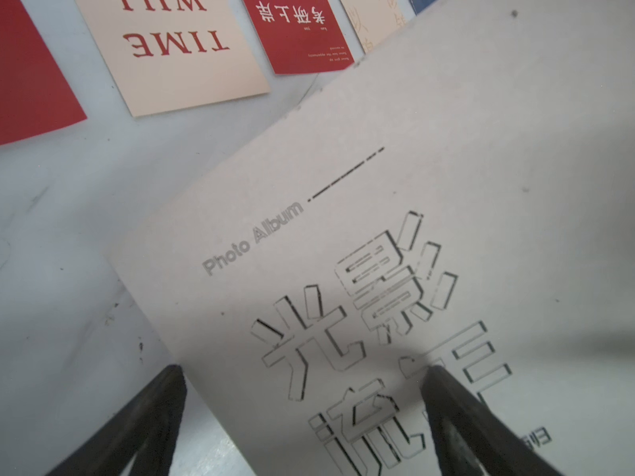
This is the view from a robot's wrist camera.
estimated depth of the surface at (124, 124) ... 14.2 cm.
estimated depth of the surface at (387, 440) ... 9.5 cm.
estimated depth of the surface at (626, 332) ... 9.1 cm.
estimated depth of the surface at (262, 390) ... 9.0 cm.
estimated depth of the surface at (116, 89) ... 14.3 cm.
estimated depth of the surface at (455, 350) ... 9.0 cm.
